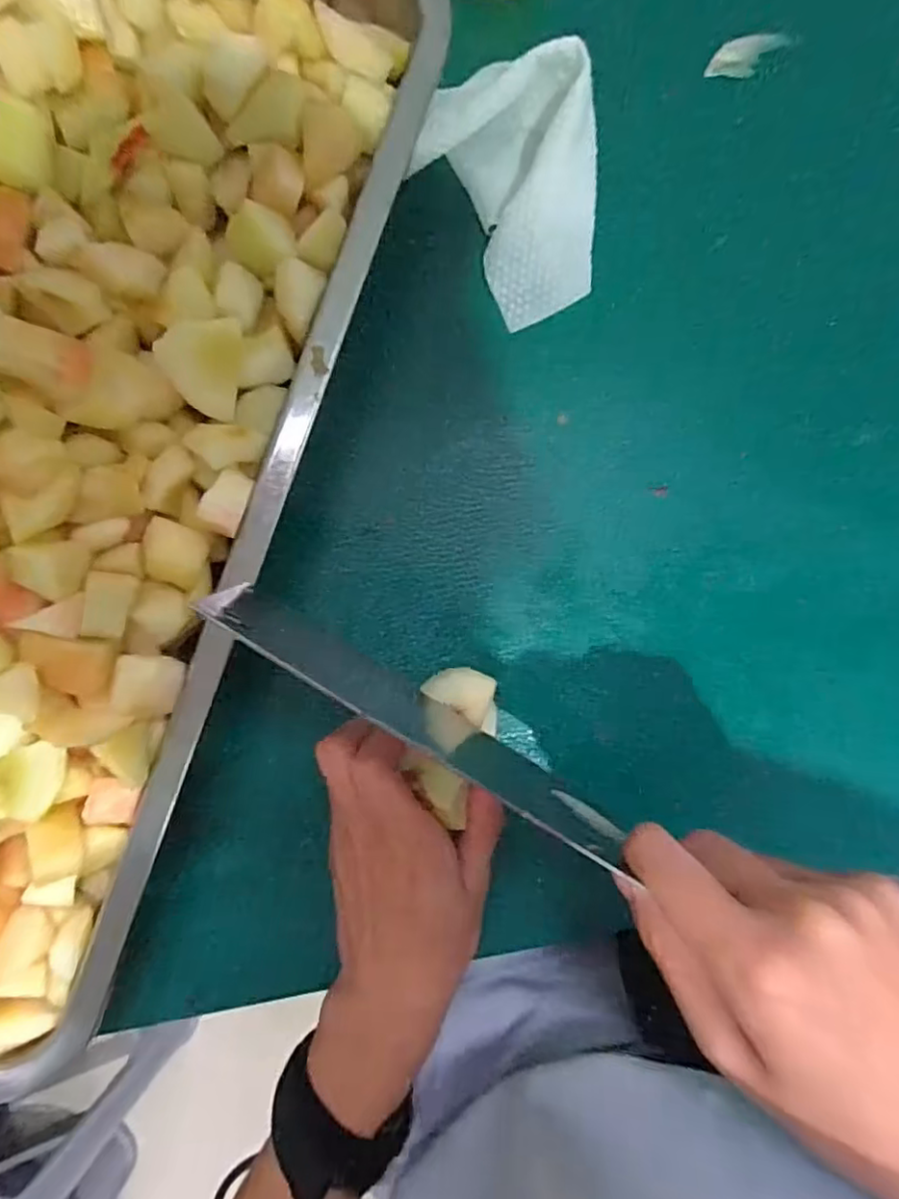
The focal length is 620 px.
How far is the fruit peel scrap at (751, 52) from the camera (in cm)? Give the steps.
Opposite edges: (703, 77), (791, 39)
Actual size ≈ 4.6 cm
Size in the image = √((791 − 703)² + (77 − 39)²) = 96 px
Depth = focal length × actual size ÷ size in the image = 620 × 4.6 ÷ 96 = 29.7 cm
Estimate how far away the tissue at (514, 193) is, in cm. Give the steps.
Opposite edges: (514, 59), (512, 333)
Actual size ≈ 12.2 cm
Size in the image = √((514 − 512)² + (333 − 59)²) = 274 px
Depth = focal length × actual size ÷ size in the image = 620 × 12.2 ÷ 274 = 27.6 cm
